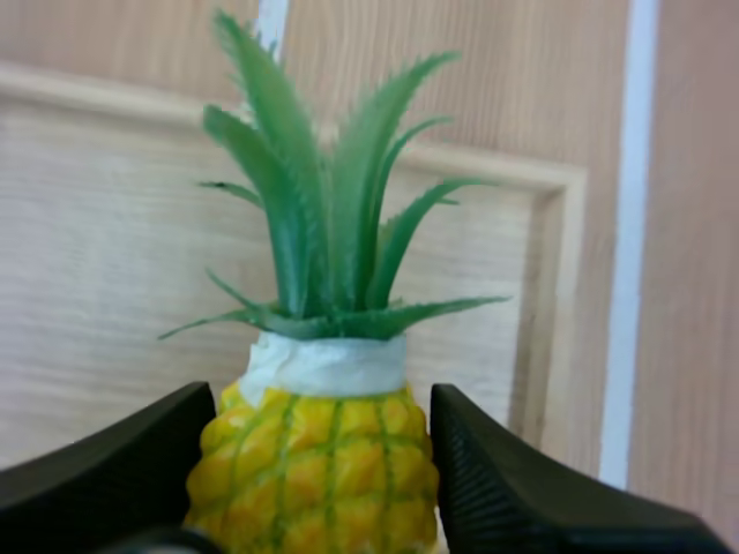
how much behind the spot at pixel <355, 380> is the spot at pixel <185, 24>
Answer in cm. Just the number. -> 8.4
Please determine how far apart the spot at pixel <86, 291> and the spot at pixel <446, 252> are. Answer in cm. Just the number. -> 13.5
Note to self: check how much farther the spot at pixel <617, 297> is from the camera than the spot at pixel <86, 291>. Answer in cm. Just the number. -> 2.5
